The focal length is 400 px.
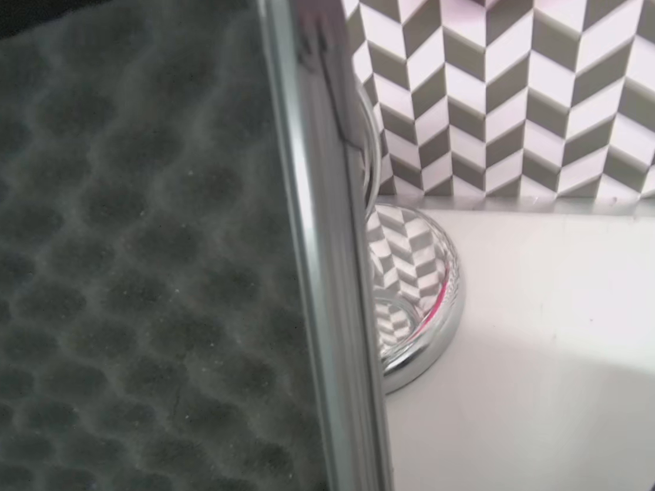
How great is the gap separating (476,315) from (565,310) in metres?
0.049

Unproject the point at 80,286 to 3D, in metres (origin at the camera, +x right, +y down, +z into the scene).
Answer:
(-0.065, 0.010, 0.098)

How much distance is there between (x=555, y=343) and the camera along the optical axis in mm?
228

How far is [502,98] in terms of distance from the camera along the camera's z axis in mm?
276

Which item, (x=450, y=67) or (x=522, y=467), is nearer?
(x=522, y=467)

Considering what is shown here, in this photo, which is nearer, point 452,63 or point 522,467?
point 522,467

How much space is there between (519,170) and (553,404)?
0.161 m

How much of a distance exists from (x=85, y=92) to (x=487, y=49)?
241 millimetres

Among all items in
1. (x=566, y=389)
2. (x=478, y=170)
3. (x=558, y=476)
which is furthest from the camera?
(x=478, y=170)

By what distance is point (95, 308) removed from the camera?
0.099m

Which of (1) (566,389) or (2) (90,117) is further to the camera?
(1) (566,389)

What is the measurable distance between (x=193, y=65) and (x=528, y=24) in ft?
0.746

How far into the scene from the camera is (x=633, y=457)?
18.0cm

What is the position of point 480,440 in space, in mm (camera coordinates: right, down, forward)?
(77, 93, 198)

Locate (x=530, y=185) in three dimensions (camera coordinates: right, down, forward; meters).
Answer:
(0.146, -0.038, 0.306)

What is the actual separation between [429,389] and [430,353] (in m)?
0.019

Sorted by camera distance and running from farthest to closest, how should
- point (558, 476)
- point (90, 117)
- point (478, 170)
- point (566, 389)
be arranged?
point (478, 170) → point (566, 389) → point (558, 476) → point (90, 117)

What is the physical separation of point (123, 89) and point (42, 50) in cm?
2.0

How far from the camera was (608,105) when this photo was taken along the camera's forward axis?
10.20 inches

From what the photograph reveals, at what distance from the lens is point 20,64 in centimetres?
8.9

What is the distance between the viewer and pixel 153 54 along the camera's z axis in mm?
86

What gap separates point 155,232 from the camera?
0.309ft

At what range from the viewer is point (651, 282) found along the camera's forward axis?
0.806ft
